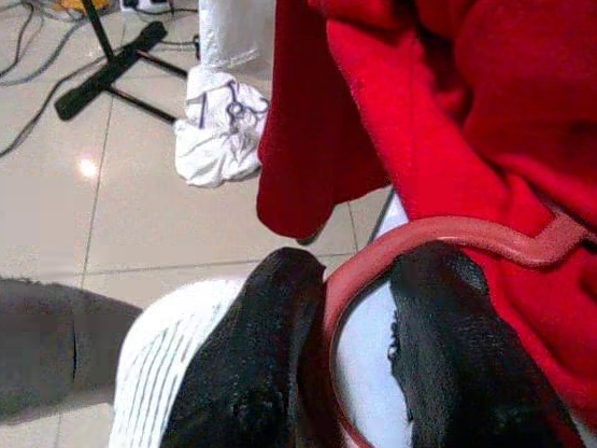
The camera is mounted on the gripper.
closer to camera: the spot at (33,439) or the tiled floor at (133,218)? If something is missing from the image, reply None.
The spot at (33,439).

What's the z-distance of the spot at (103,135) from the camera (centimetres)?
105.4 cm.

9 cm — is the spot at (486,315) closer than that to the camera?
Yes.

